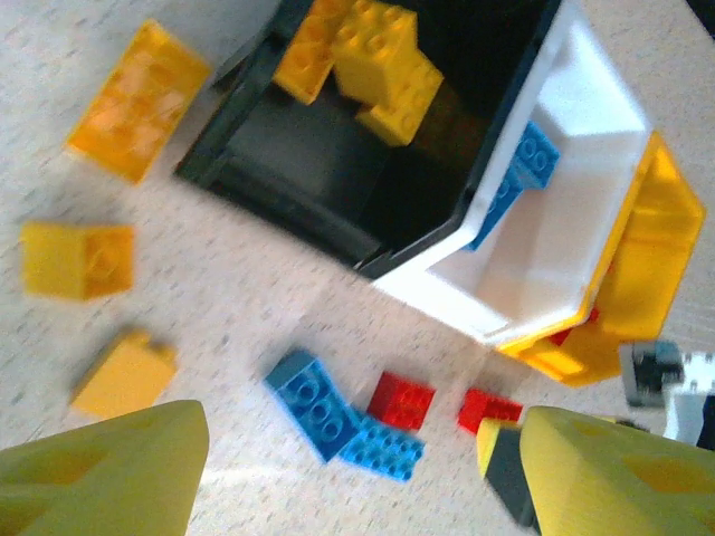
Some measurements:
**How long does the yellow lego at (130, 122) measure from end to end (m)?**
About 0.063 meters.

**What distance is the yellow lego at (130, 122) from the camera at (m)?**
About 0.184 meters.

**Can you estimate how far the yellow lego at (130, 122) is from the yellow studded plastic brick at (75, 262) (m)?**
About 0.063 meters.

